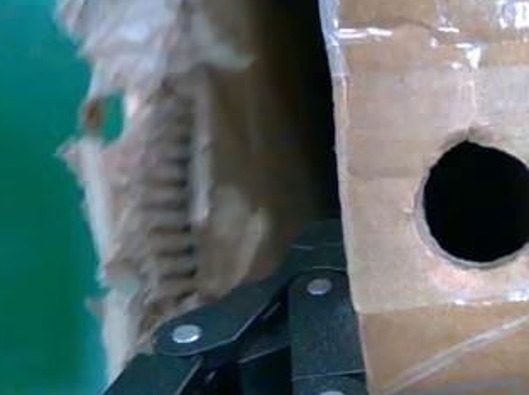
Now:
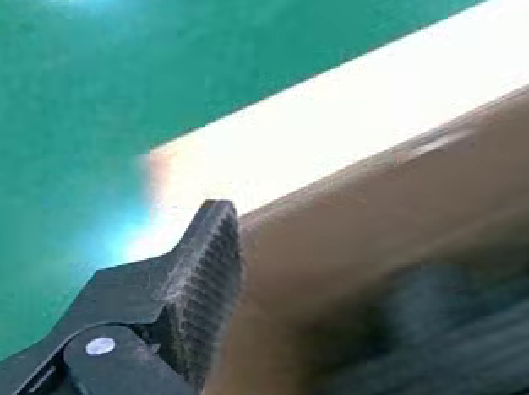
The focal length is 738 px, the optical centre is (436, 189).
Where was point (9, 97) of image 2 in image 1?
out of view
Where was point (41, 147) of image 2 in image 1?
out of view
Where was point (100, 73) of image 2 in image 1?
out of view
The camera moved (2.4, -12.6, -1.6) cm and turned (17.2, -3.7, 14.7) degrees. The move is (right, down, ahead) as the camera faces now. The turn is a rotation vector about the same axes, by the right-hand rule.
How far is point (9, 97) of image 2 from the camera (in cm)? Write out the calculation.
Same point in image 1: out of view, so can't triangulate
Depth ≈ 50.5 cm
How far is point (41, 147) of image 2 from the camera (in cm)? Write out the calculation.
Same point in image 1: out of view, so can't triangulate
Depth ≈ 49.4 cm
